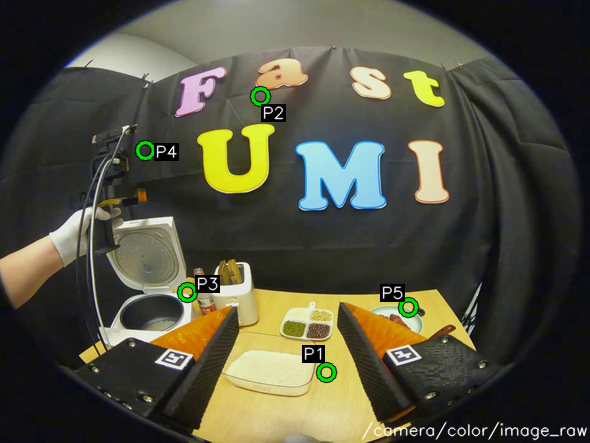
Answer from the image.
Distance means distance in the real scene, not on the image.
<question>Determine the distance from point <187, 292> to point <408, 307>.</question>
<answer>90.0 centimetres</answer>
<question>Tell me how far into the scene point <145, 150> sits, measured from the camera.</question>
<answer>74.6 centimetres</answer>
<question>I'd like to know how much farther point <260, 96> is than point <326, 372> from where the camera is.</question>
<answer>34.6 centimetres</answer>
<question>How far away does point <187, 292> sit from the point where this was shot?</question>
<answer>73.9 centimetres</answer>
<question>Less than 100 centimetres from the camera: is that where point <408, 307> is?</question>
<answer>yes</answer>
